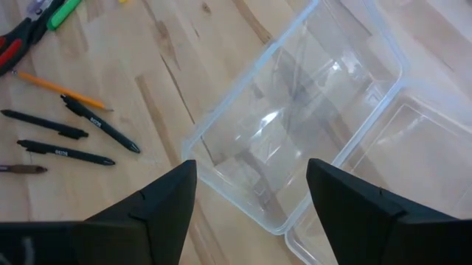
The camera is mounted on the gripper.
**From the fingertips, how far forward (along the gripper axis) is the supply box at (296, 140), in meters?**
0.148

**What is the lateral distance, with direction, from the gripper tips to the supply box at (296, 140), in meters?**
0.056 to the right

